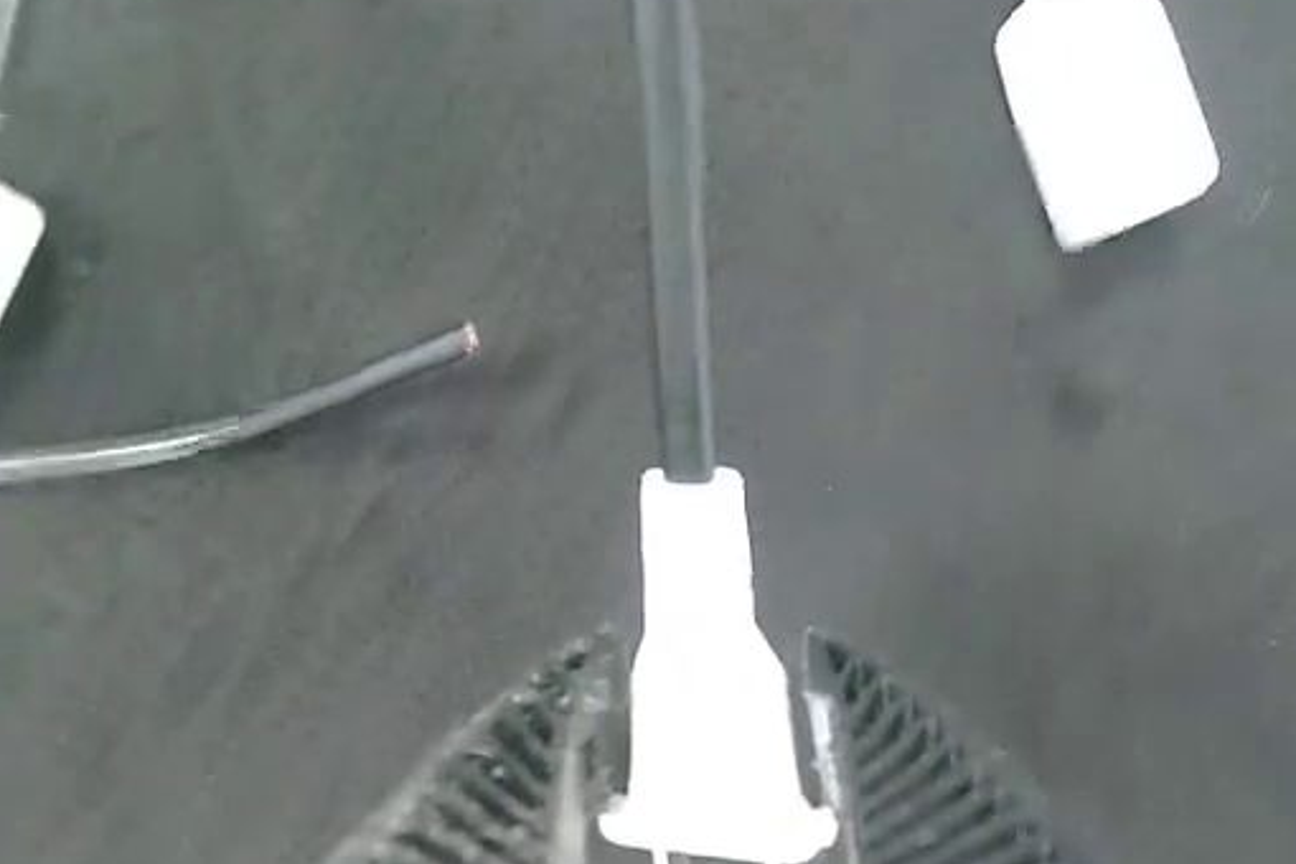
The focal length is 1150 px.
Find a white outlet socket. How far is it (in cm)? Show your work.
Location: (1106, 95)
Opposite edges: (1014, 118), (1183, 57)
Span in the image = √((1183 - 1014)² + (118 - 57)²) = 180 px
Physical span ≈ 3.8 cm
Depth = focal length · physical span / span in the image = 1150 · 3.8 / 180 = 24.3 cm
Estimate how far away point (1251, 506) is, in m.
0.274
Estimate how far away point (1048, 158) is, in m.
0.250
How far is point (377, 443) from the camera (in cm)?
22.3
